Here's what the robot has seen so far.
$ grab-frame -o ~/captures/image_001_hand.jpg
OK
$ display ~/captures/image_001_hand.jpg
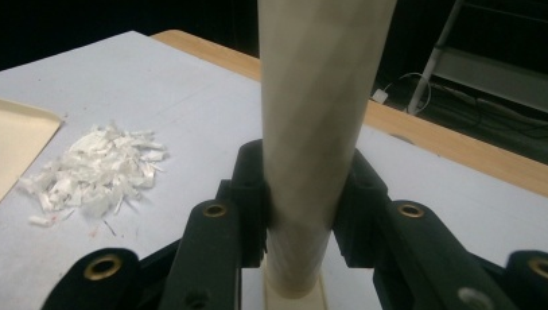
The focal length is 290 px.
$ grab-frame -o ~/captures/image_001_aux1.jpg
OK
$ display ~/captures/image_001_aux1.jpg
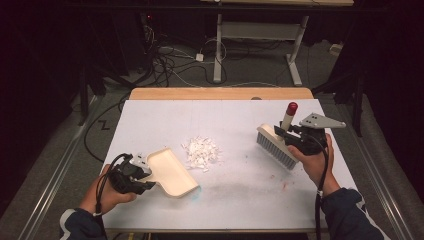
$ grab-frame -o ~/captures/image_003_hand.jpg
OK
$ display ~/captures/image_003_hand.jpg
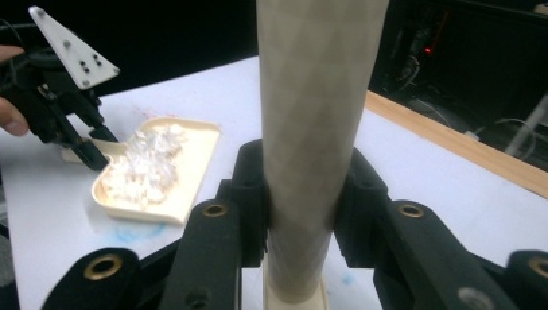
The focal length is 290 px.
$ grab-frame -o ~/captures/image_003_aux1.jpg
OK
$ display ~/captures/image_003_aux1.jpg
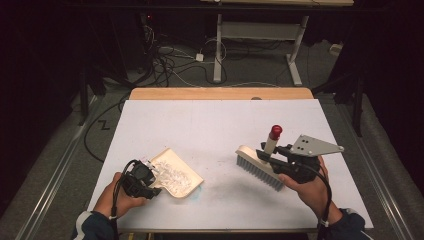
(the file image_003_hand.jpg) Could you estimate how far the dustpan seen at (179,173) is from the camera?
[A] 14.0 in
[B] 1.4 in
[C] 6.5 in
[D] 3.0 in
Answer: A
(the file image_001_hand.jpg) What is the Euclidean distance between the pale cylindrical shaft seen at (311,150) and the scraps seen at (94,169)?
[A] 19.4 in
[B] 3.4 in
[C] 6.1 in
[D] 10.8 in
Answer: D
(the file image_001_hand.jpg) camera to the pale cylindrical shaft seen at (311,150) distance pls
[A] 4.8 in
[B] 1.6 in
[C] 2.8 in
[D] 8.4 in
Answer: C
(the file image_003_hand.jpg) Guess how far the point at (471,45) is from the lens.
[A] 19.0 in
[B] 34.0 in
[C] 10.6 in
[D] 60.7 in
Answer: D
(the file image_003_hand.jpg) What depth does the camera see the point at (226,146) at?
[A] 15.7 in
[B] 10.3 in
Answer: A
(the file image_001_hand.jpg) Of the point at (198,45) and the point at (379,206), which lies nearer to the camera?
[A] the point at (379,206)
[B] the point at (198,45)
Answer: A
